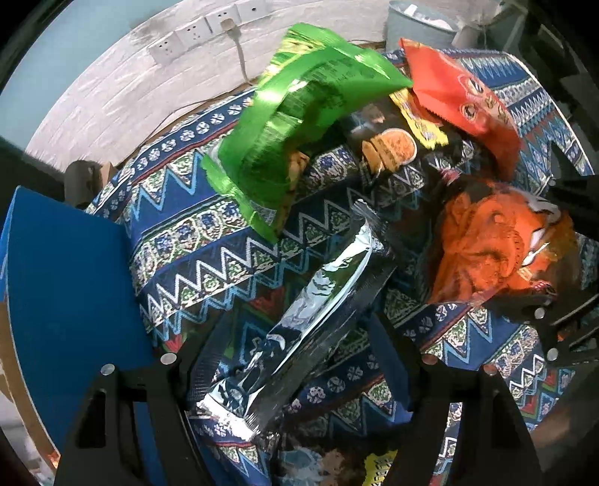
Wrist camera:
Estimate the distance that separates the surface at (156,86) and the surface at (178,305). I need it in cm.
The distance is about 69.2 cm.
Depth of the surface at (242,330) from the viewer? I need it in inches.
The surface at (242,330) sits about 5.0 in away.
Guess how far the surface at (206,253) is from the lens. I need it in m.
Roughly 0.136 m.
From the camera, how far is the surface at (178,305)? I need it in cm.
Around 12.8 cm.
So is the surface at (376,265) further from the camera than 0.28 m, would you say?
No.
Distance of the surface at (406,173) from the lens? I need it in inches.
Estimated at 5.9 in.
